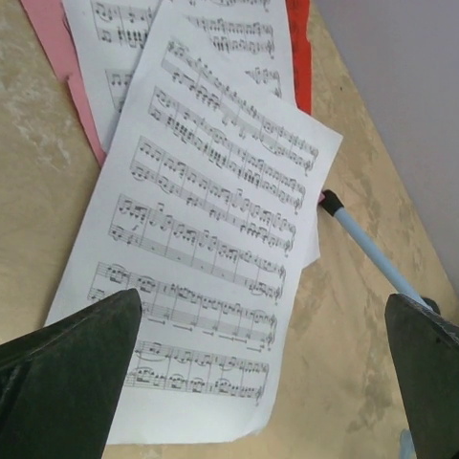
Q1. If we only count the gripper's forward direction, how far is the white page at pixel (219, 162) from the fingertips? Give it in inches. Roughly is fine.
A1. 7 inches.

